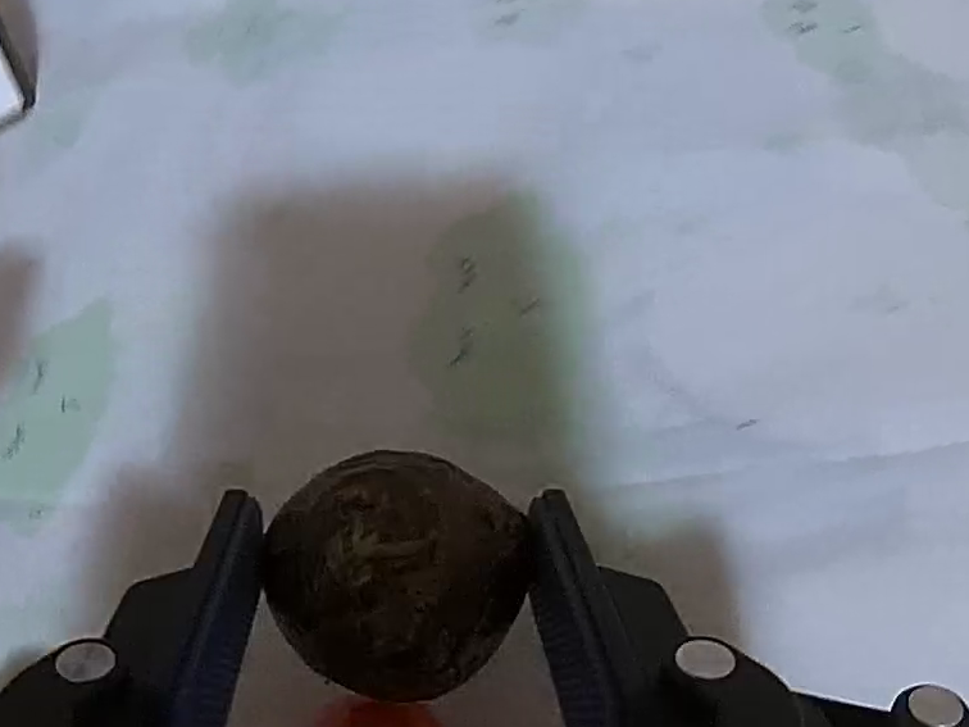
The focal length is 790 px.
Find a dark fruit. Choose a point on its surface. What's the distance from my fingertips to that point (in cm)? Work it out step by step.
Where the fingertips would meet: pixel (394, 534), depth ~ 12.9 cm
Dark fruit: pixel (399, 566), depth ~ 10.5 cm
Ahead = object depth - fingertip depth = 10.5 - 12.9 = -2.4 cm
Right of the fingertips ~ 0.0 cm
Down from the fingertips ~ -0.2 cm
Straight-line distance = sqrt(ahead**2 + right**2 + down**2) = sqrt((-2.4)**2 + 0.0**2 + (-0.2)**2) = 2.4 cm
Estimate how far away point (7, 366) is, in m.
0.219
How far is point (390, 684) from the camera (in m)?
0.104
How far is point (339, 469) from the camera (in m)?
0.122
